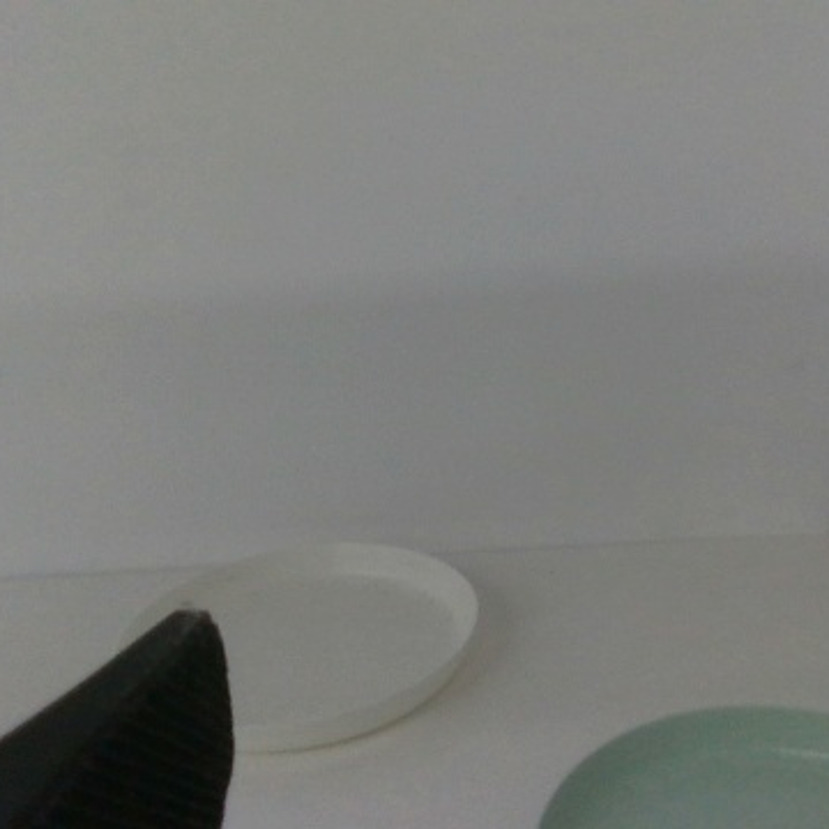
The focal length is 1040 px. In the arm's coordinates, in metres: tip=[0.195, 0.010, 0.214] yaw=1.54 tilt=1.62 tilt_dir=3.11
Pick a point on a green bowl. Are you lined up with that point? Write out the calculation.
Green bowl: pixel (719, 772)
Spot straight below the gripper: below the picture
Offset right in the picture ~ 0.087 m
Offset up in the picture ~ 0.279 m
Picture right, in the arm's axes = (cos(yaw), sin(yaw)) = (cos(1.54), sin(1.54)) = (0.031, 1.000)
Picture up, in the arm's axes = (-sin(yaw), cos(yaw)) = (-1.000, 0.031)
Move = offset right * picture right + offset up * picture up = 0.087 * (0.031, 1.000) + 0.279 * (-1.000, 0.031) = (-0.276, 0.096) m
Target = tip + move = (0.195, 0.010) + (-0.276, 0.096) = (-0.081, 0.106) m
Length of the move = sqrt((-0.276)**2 + 0.096**2) = 0.292 m
Lined up (within 0.02 m)? 0.292 >= 0.02, so no
